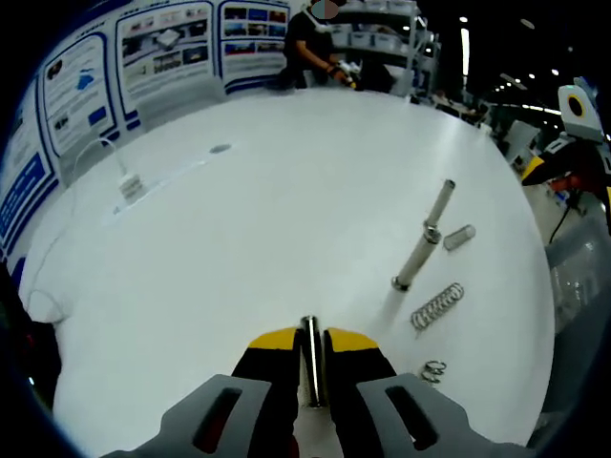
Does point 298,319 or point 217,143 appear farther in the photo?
point 217,143

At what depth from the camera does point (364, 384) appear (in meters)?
0.055

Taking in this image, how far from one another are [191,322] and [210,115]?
68.7 cm

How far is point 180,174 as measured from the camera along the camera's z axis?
10.28 inches

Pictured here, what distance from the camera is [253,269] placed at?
0.152m

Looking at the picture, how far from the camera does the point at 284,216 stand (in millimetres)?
195

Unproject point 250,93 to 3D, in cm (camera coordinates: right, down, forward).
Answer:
(-65.6, -157.6, 182.1)

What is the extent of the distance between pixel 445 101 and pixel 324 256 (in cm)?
596.2

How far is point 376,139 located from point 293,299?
14.10 inches

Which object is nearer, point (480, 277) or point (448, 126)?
point (480, 277)

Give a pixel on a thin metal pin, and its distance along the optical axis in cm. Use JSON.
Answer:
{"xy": [310, 358], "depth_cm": 10.2}

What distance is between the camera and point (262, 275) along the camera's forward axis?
0.149 m

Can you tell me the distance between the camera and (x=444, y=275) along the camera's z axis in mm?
148

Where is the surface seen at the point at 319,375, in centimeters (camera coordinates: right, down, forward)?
(0.6, 8.1, 9.5)

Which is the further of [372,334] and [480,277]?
[480,277]

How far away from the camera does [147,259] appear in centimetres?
15.2

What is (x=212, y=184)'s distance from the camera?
0.775 feet

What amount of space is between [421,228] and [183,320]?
0.756 ft
